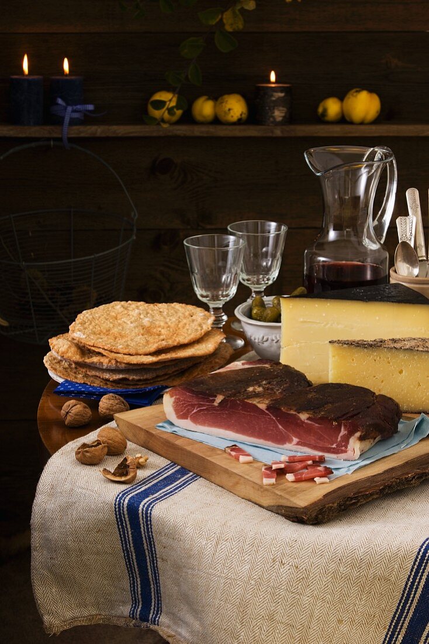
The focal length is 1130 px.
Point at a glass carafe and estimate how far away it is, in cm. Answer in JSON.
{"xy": [350, 218], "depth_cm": 146.0}
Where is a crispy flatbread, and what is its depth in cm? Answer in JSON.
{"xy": [125, 384], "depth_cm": 139.5}
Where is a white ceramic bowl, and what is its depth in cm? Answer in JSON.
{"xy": [260, 332], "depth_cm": 144.4}
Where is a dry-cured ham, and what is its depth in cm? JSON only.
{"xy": [283, 411], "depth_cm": 119.7}
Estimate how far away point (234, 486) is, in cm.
114.9
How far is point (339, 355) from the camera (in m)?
1.308
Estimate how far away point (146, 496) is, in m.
1.149
